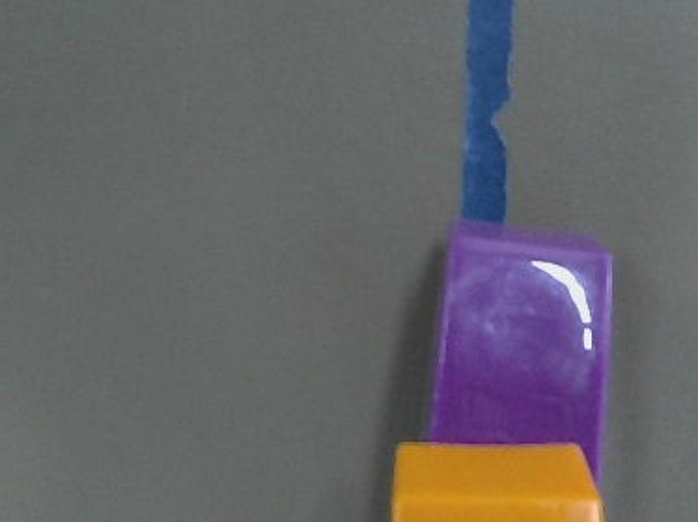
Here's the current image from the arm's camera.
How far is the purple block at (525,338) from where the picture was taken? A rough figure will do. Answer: About 0.17 m
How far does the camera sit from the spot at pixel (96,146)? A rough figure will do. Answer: About 0.20 m
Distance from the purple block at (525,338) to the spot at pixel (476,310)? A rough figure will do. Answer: About 0.01 m
